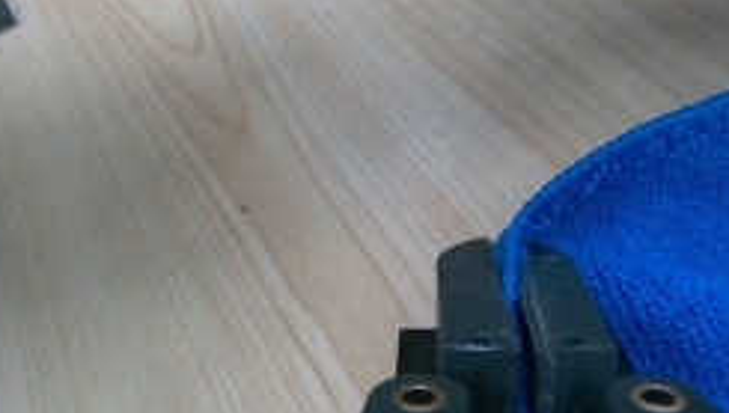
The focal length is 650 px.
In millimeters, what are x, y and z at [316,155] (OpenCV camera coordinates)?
(-12, -13, 173)

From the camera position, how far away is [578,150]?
0.505ft

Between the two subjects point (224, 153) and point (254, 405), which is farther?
point (224, 153)

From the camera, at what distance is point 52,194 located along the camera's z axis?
0.616ft

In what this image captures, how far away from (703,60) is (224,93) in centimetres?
13.3

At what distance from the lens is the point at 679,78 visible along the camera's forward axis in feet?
0.524

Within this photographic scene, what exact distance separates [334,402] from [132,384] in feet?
0.153

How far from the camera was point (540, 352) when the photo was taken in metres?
0.076

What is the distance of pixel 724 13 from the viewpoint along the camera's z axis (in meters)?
0.170

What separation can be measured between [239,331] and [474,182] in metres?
0.065

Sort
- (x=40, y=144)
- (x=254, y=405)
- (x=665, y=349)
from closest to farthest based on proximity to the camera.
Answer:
(x=665, y=349), (x=254, y=405), (x=40, y=144)

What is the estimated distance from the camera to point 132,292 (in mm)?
161

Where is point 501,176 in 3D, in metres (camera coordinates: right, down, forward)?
(0.033, -0.007, 0.155)

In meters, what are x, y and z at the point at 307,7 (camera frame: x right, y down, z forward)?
(-0.017, -0.062, 0.212)

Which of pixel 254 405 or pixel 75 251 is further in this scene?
pixel 75 251

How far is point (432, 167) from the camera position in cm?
16.2

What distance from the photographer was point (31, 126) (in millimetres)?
207

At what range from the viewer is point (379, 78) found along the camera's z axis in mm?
185

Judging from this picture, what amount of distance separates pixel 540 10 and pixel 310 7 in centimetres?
7.2

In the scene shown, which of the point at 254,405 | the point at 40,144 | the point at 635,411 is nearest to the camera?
the point at 635,411

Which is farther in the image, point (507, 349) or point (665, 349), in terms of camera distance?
point (665, 349)

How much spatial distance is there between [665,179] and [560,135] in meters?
0.031

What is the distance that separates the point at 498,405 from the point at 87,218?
0.452ft
